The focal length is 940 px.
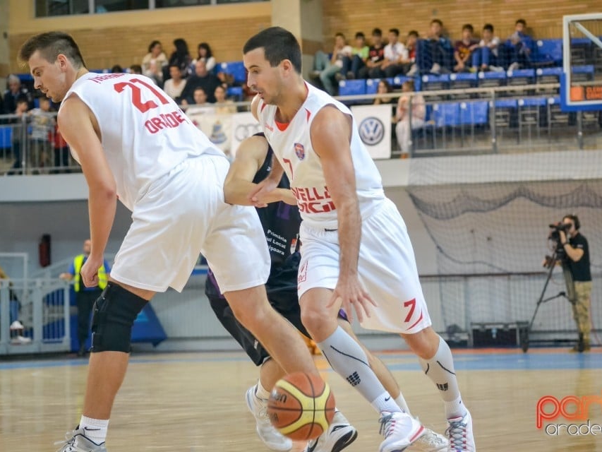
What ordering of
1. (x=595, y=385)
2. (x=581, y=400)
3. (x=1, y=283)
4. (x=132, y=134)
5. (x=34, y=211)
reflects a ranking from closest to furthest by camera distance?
1. (x=132, y=134)
2. (x=581, y=400)
3. (x=595, y=385)
4. (x=1, y=283)
5. (x=34, y=211)

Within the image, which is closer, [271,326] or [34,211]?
[271,326]

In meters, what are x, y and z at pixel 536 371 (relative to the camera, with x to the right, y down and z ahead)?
(2.80, 1.73, 11.20)

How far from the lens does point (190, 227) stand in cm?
475

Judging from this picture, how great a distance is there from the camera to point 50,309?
18.1 m

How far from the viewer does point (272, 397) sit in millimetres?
4420

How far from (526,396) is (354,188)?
14.3 ft

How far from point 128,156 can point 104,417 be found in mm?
1305

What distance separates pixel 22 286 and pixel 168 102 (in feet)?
47.5

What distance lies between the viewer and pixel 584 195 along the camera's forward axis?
57.6 feet

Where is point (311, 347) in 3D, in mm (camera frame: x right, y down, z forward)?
(176, 2012, 15702)

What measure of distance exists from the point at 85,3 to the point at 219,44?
403cm

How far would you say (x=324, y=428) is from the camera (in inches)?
174

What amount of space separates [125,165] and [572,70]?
444 inches

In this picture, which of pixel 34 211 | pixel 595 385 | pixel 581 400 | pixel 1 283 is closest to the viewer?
pixel 581 400

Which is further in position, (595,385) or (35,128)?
(35,128)

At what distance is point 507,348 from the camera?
17.0m

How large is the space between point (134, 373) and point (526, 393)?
20.3 feet

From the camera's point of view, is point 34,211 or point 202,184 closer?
point 202,184

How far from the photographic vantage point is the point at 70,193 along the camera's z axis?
18850 mm

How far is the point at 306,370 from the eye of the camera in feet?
16.0

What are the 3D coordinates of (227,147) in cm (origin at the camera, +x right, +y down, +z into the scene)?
(-135, -143, 1738)

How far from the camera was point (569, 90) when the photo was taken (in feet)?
47.6
